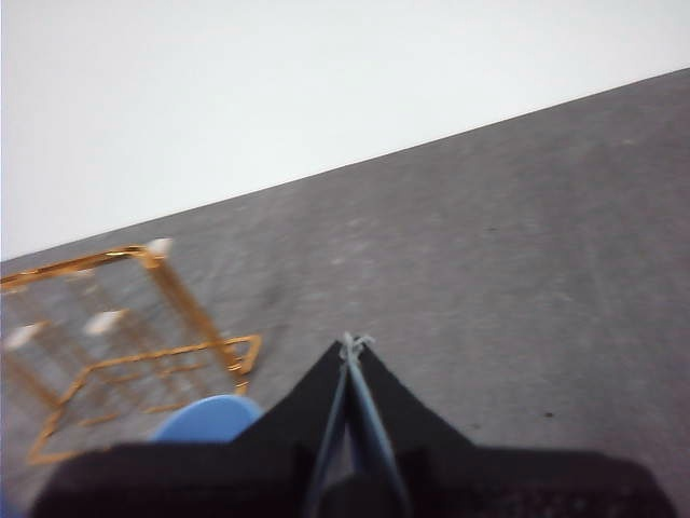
- gripper to the rack located at (141, 256): go left or go right?
- Left.
- What's the remaining forward stroke to the rack located at (141, 256)?
- About 235 mm.
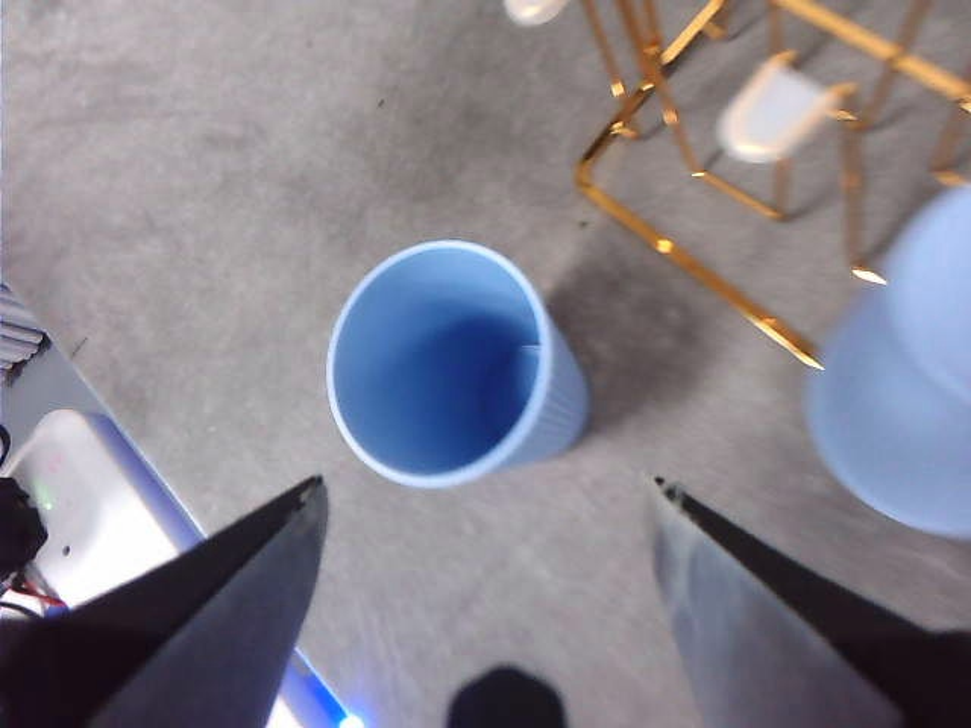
- gripper to the upturned cup located at (911, 395): go left or go right?
- Right.
- What's the remaining forward stroke to the upright cup located at (448, 366)?
- About 161 mm.
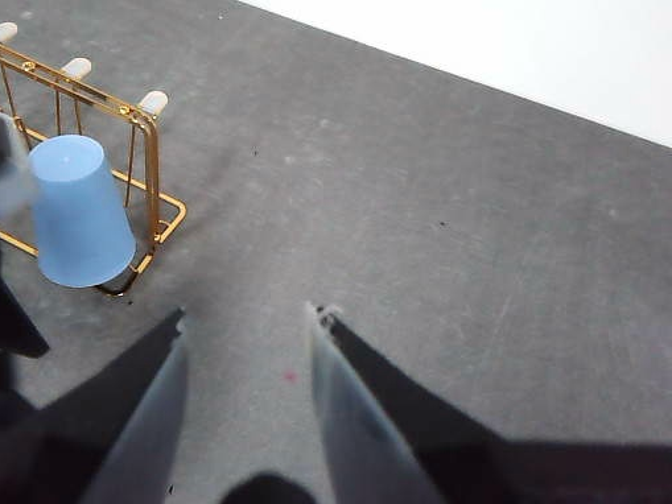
- gripper to the ribbed blue cup: go left or go right?
- Left.
- What's the remaining forward stroke to the ribbed blue cup?
- About 302 mm.
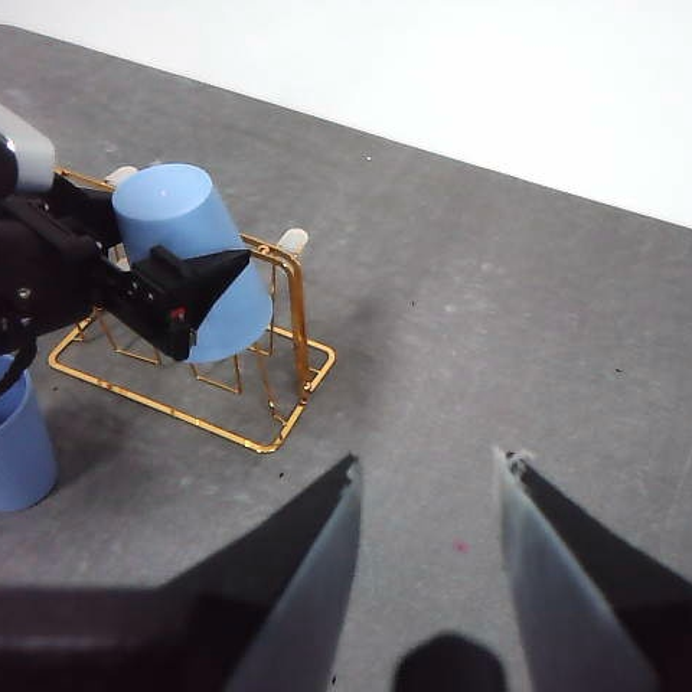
- gripper to the blue cup located at (6, 441): go left or go right?
- Left.
- What's the remaining forward stroke to the blue cup located at (6, 441)?
- About 258 mm.
